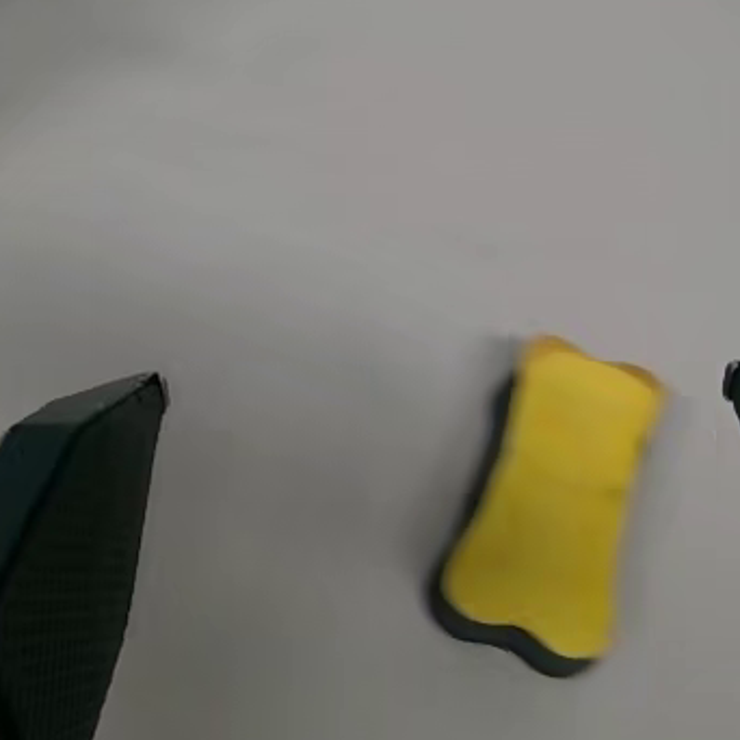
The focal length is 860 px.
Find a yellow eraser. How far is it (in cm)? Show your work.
Pixel: (555, 500)
Endpoints: (504, 650), (610, 361)
Size in the image = sqrt((610 - 504)^2 + (650 - 361)^2) = 308 px
True size ≈ 7.1 cm
Distance from the camera = focal length * true size / size in the image = 860 * 7.1 / 308 = 19.8 cm
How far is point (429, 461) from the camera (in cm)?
20.2
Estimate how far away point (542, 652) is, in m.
0.173
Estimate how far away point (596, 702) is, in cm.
17.4
